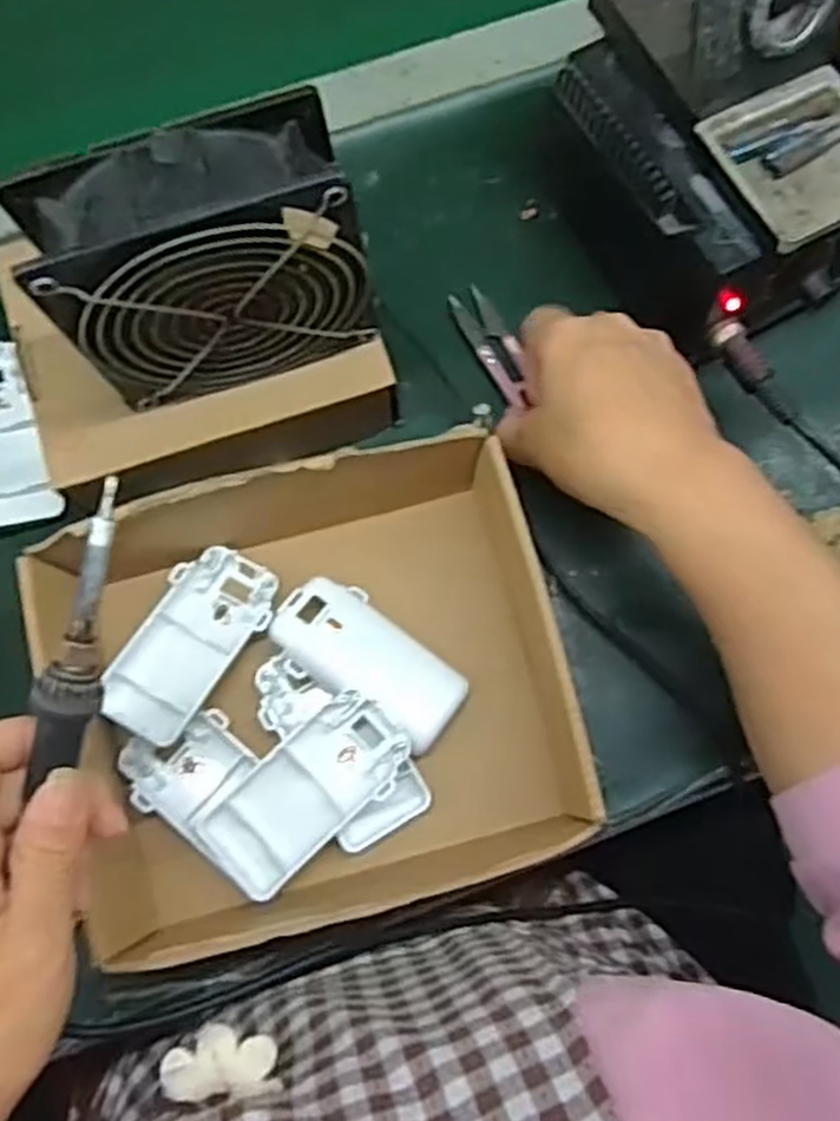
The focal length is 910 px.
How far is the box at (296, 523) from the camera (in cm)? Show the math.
Opposite edges: (83, 887), (594, 760)
Physical size ~ 23.5 cm
Size in pixels = sqrt((594 - 83)**2 + (887 - 760)**2) = 527 px
Depth = focal length * physical size / size in pixels = 910 * 23.5 / 527 = 40.6 cm
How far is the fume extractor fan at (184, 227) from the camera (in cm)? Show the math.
Opposite edges: (17, 285), (350, 183)
Physical size ~ 14.0 cm
Size in pixels = sqrt((350 - 17)**2 + (285 - 183)**2) = 348 px
Depth = focal length * physical size / size in pixels = 910 * 14.0 / 348 = 36.6 cm
